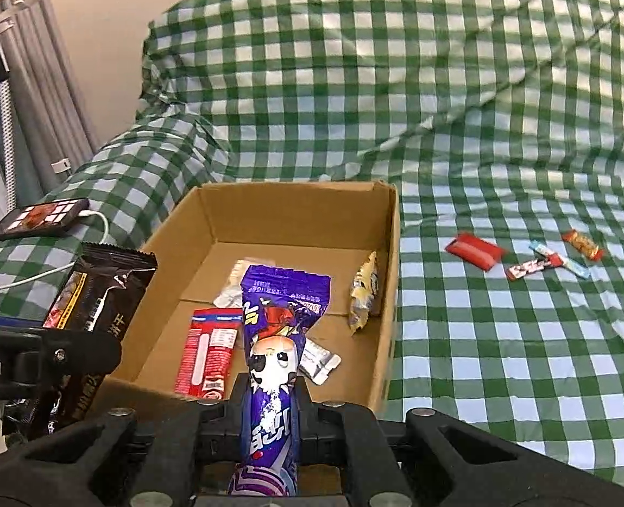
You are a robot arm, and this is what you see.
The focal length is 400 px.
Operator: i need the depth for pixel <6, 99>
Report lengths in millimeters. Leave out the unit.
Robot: 665
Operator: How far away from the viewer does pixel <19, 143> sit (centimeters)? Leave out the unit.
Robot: 79
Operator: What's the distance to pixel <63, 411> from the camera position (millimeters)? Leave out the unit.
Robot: 157
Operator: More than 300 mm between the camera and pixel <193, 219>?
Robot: yes
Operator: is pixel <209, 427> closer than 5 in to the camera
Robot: yes
